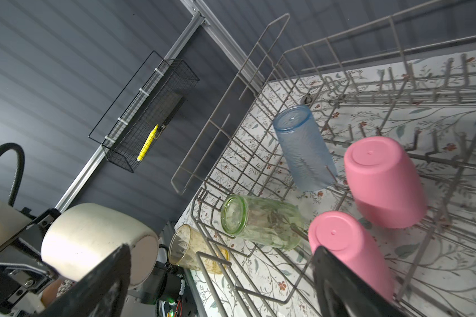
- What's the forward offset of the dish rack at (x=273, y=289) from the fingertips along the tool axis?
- 15.0cm forward.
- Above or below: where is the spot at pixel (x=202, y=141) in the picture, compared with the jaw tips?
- The spot at pixel (x=202, y=141) appears above the jaw tips in the picture.
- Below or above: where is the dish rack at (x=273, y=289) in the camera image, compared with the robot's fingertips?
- In the camera image, the dish rack at (x=273, y=289) is below the robot's fingertips.
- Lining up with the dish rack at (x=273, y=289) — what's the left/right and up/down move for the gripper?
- Move 10.5cm right and 31.1cm down.
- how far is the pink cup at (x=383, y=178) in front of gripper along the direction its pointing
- 11.4cm ahead.
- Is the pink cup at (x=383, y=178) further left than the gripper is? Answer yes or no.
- no
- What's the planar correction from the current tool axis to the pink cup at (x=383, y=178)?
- The gripper should go 18.9cm right and 3.9cm down.
